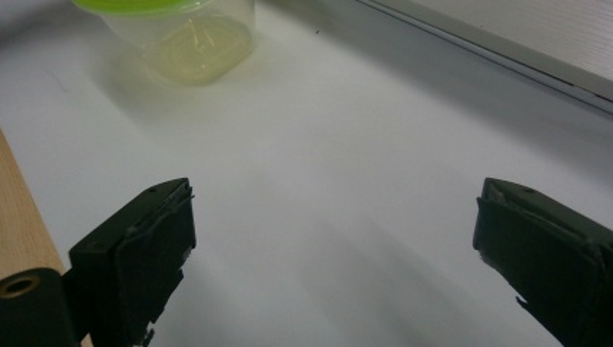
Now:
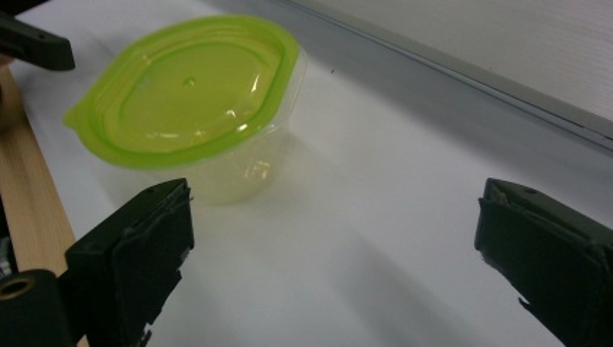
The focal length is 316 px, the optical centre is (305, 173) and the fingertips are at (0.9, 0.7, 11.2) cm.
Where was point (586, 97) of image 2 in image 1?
[578, 55]
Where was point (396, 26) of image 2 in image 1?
out of view
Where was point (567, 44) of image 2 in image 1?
[558, 2]
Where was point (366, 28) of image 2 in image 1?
out of view
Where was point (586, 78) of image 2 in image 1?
[577, 36]
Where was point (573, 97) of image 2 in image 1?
[564, 54]
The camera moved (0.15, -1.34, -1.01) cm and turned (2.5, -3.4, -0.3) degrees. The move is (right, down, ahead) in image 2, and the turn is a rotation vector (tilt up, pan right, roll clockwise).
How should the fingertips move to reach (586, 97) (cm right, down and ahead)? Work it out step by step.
Same point in image 1: (578, 55)
Lens distortion: small
Corrected for the turn = (578, 55) rotated by (-2.5, 3.4, 0.3) degrees = (608, 66)
Disparity in y = 66 - 97 = -31 px
Pixels from centre = 66 - 173 = -107 px
Depth = (focal length * move down - pixels from centre * move ahead) / disparity = (316 * (-1.34) - (-107) * (-1.01)) / (-31) = (-423.44 - 108.07) / (-31) = -531.51 / (-31) = 17.1 cm
Right of the camera: about 15.4 cm
Down from the camera: about -4.1 cm
Offset = (right, down, depth) - fingertips = (15.4, -4.1, 17.1) - (0.9, 0.7, 11.2) = (14.5, -4.8, 5.9) cm
Between the fingers? no
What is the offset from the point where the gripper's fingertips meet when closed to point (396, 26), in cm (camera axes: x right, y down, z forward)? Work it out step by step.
Same point in image 1: out of view, so can't triangulate
Estimated depth: about 22.2 cm
Right of the camera = (x - centre x) * depth / focal length = (396 - 305) * 22.2 / 316 = 6.4 cm
Down from the camera = (y - centre y) * depth / focal length = (26 - 173) * 22.2 / 316 = -10.3 cm
Offset = (right, down, depth) - fingertips = (6.4, -10.3, 22.2) - (0.9, 0.7, 11.2) = (5.5, -11.0, 11.0) cm
Between the fingers? no
